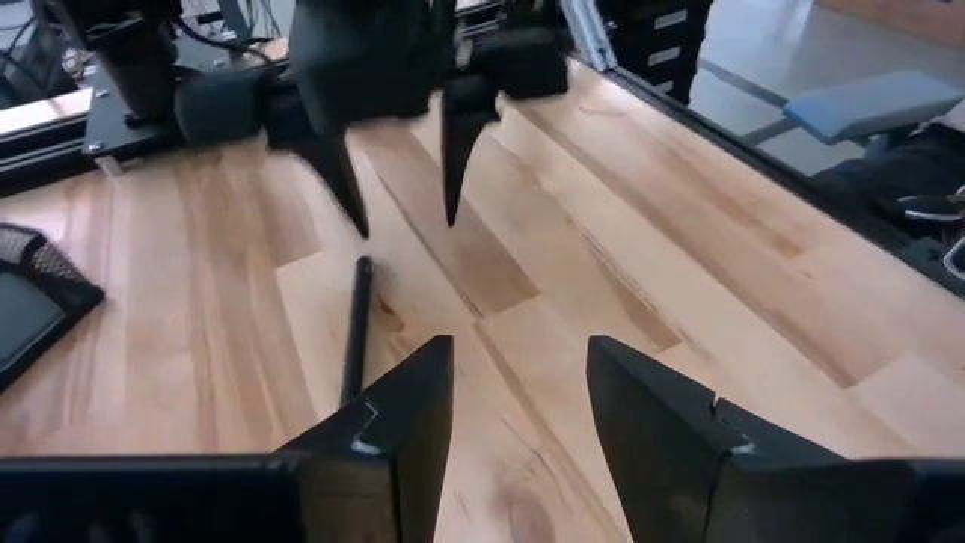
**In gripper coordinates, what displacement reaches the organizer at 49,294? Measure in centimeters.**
Go 27.4 cm to the left, 5.5 cm down and 17.2 cm forward.

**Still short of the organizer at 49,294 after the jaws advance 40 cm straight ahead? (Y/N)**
N

